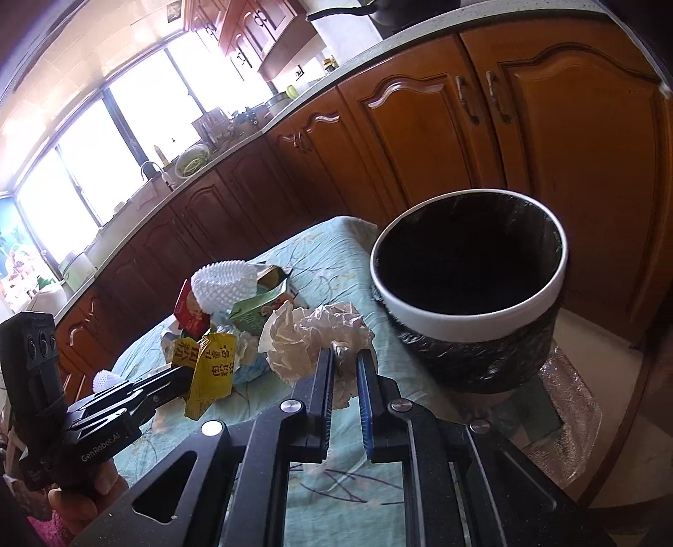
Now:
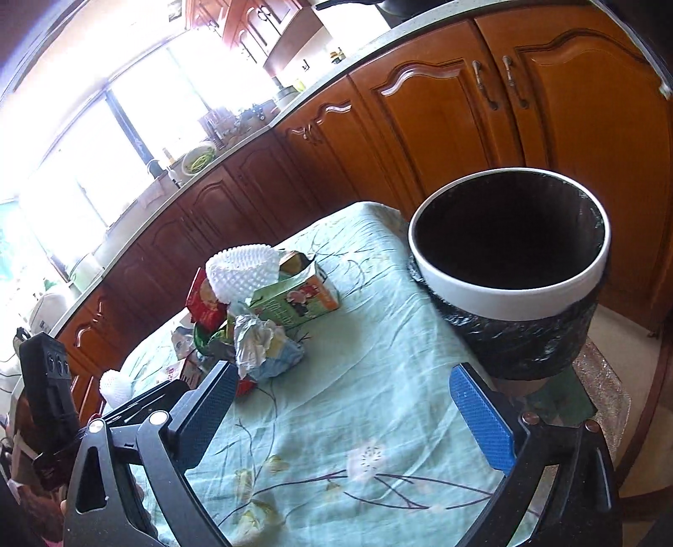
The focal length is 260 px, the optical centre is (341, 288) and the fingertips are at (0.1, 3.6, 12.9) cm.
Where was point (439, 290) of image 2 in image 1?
[393, 310]
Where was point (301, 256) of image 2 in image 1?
[279, 271]
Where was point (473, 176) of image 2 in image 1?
[443, 197]
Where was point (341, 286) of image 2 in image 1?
[311, 301]
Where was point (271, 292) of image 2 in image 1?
[248, 305]
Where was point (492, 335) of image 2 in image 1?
[438, 353]
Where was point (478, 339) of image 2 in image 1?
[426, 356]
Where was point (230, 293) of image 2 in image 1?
[212, 305]
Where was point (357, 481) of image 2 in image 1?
[310, 475]
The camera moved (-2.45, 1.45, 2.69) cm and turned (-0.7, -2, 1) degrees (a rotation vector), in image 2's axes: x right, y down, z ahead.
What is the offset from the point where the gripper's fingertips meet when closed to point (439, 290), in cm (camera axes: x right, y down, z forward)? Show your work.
Same point in image 1: (393, 310)
Lens distortion: too large to triangulate
Estimated depth ≈ 19.2 cm
Right of the camera ≈ 7.6 cm
Down from the camera ≈ 0.1 cm
From the fingertips = (right, down, depth) - fingertips = (7.6, 0.1, 19.2) - (0.1, 3.6, 12.9) = (7.5, -3.5, 6.3) cm
Would the fingertips close on that exact spot? no
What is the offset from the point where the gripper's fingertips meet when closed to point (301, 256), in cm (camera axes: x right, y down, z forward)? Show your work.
Same point in image 1: (279, 271)
Lens distortion: too large to triangulate
Estimated depth ≈ 34.7 cm
Right of the camera = (x - centre x) * depth / focal length = (301 - 341) * 34.7 / 260 = -5.3 cm
Down from the camera = (y - centre y) * depth / focal length = (256 - 288) * 34.7 / 260 = -4.3 cm
From the fingertips = (right, down, depth) - fingertips = (-5.3, -4.3, 34.7) - (0.1, 3.6, 12.9) = (-5.4, -7.9, 21.8) cm
Would the fingertips close on that exact spot? no
